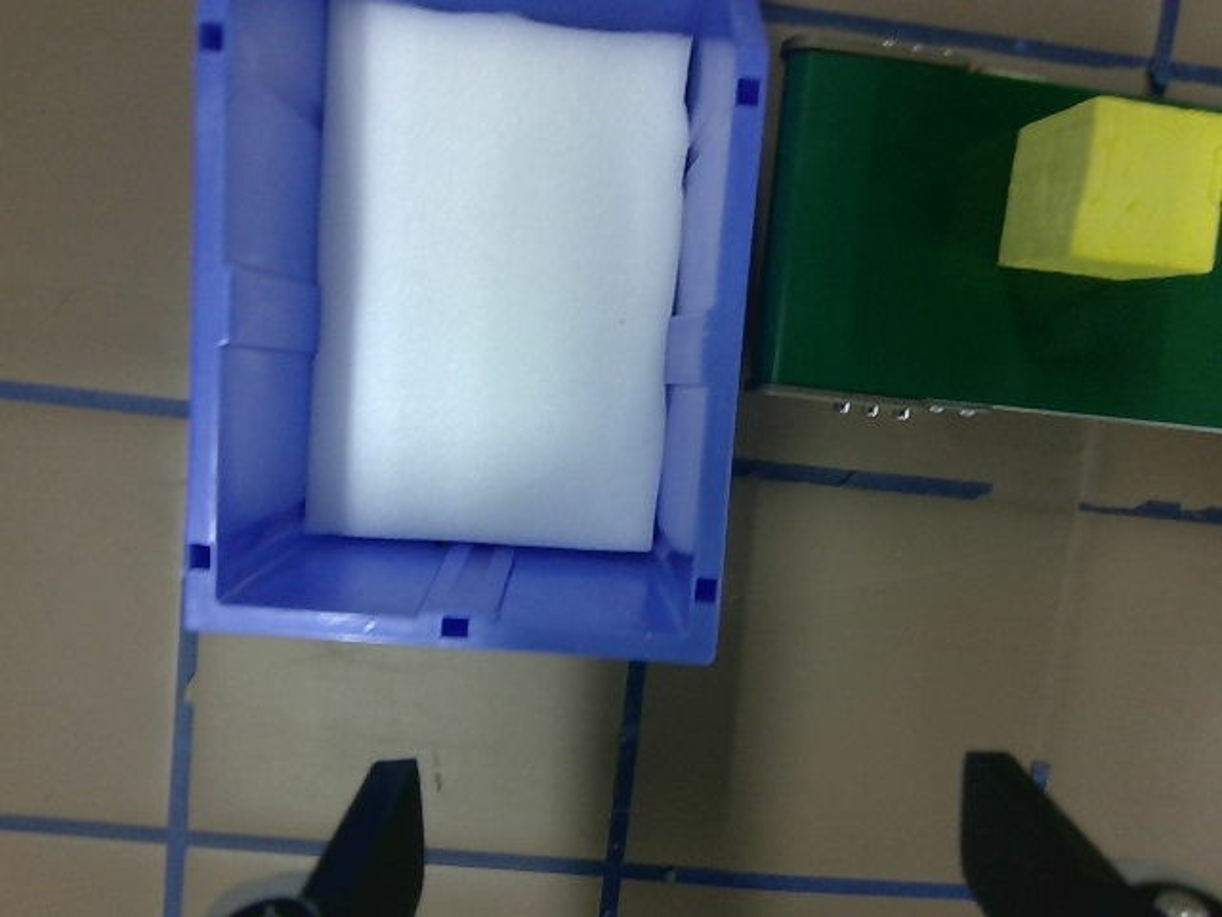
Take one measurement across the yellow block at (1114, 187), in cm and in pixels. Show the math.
True size ≈ 6.8 cm
Endpoints: (1104, 278), (1125, 99)
Apparent size = sqrt((1125 - 1104)^2 + (278 - 99)^2) = 180 px
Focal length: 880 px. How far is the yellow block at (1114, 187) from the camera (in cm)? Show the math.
Depth = focal length * true size / apparent size = 880 * 6.8 / 180 = 33.2 cm
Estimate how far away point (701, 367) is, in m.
0.335
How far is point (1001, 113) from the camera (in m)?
0.389
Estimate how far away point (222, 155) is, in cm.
31.1
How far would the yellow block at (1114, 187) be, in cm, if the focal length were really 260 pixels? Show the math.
Depth = focal length * true size / apparent size = 260 * 6.8 / 180 = 9.8 cm
